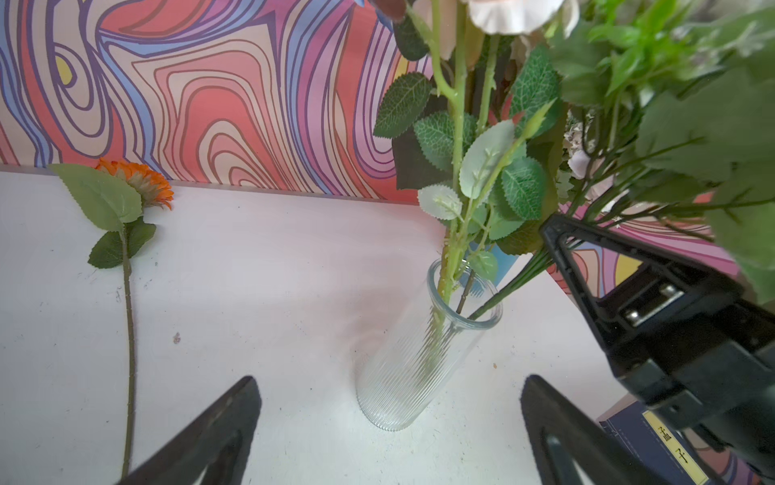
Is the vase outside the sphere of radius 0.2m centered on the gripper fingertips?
nope
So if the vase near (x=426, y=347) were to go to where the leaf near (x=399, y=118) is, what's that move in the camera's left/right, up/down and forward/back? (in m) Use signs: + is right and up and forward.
(-0.025, 0.155, -0.065)
